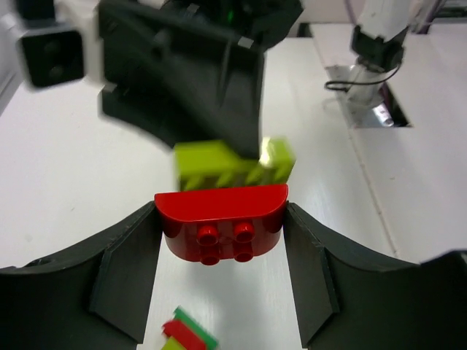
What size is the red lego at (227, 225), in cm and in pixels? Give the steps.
Physical size: about 5.5 cm
Opposite edges: (163, 230), (282, 221)
Apparent size = sqrt((282 - 163)^2 + (230 - 221)^2) = 119 px
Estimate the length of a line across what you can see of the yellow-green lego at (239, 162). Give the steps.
Physical size: about 6.3 cm
Opposite edges: (175, 167), (295, 158)
Apparent size = sqrt((295 - 175)^2 + (167 - 158)^2) = 120 px
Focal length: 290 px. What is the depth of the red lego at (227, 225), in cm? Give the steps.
Depth = focal length * physical size / apparent size = 290 * 5.5 / 119 = 13.4 cm
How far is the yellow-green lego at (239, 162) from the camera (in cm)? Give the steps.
Depth = focal length * physical size / apparent size = 290 * 6.3 / 120 = 15.2 cm
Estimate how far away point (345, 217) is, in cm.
45.3
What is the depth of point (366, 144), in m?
0.538
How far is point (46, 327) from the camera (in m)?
0.061
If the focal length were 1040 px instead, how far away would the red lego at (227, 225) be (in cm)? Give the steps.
Depth = focal length * physical size / apparent size = 1040 * 5.5 / 119 = 48.1 cm
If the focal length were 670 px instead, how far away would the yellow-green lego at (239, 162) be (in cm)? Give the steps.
Depth = focal length * physical size / apparent size = 670 * 6.3 / 120 = 35.2 cm
